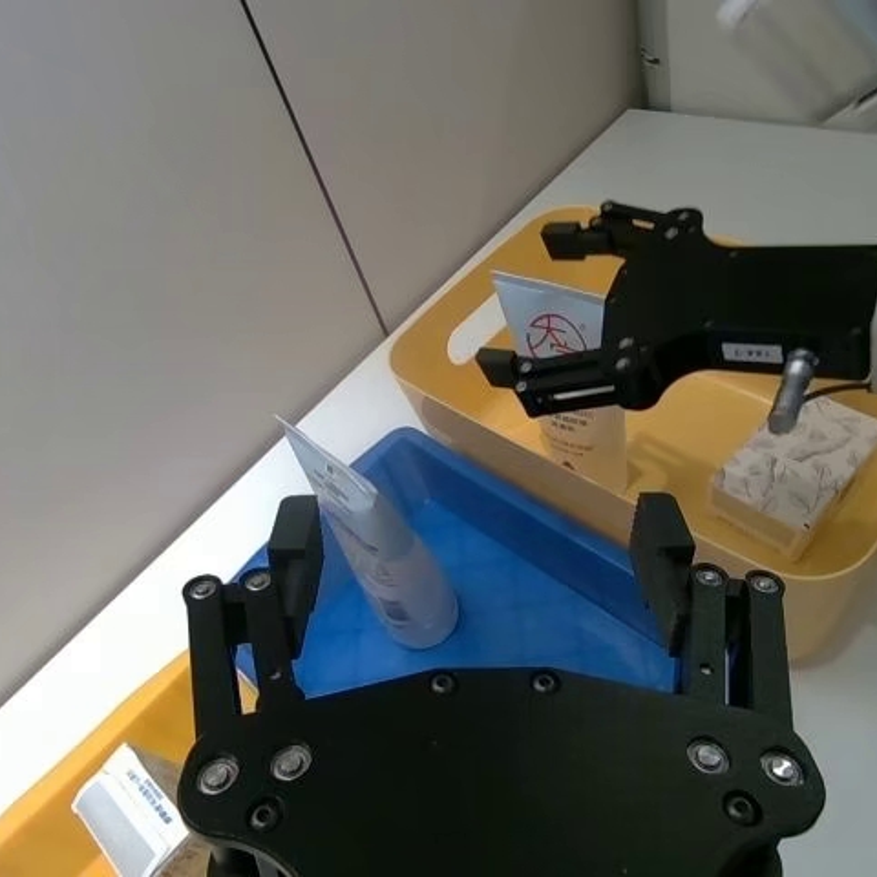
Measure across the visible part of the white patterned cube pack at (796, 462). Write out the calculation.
True size ≈ 10.0 cm
Edges: (744, 530), (841, 406)
Apparent size = √((841 − 744)² + (530 − 406)²) = 157 px
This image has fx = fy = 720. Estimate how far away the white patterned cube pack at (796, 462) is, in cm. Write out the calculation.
Depth = focal length × true size / apparent size = 720 × 10.0 / 157 = 45.9 cm
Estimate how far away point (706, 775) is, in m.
0.101
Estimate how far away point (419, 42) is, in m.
0.587
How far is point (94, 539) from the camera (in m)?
0.499
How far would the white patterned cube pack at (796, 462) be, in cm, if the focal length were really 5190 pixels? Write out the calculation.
Depth = focal length × true size / apparent size = 5190 × 10.0 / 157 = 330.6 cm
